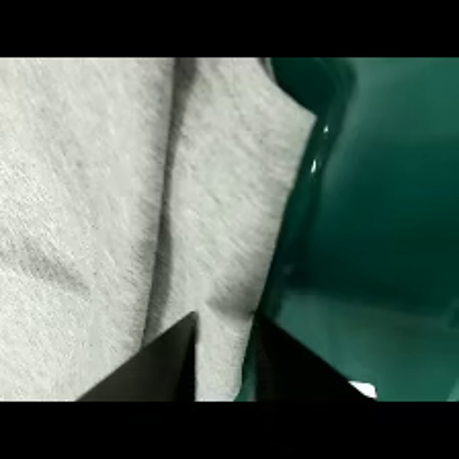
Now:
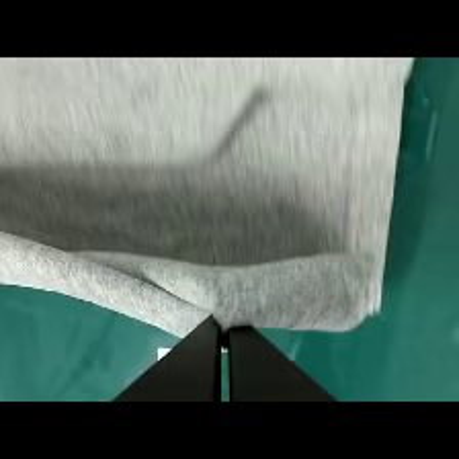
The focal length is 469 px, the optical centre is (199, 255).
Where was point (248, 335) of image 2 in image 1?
on the gripper
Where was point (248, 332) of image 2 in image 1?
on the gripper
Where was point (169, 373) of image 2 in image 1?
on the gripper
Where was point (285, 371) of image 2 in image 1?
on the gripper
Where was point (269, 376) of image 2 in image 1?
on the gripper
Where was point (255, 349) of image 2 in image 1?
on the gripper
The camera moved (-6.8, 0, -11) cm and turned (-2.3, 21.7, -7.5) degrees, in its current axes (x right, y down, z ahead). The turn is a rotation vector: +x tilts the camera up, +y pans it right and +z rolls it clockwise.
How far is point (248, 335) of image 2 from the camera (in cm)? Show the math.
Same point in image 1: it moves with the camera, so can't triangulate
Estimated depth ≈ 14.7 cm
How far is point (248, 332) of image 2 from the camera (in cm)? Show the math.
Same point in image 1: it moves with the camera, so can't triangulate
Estimated depth ≈ 14.9 cm
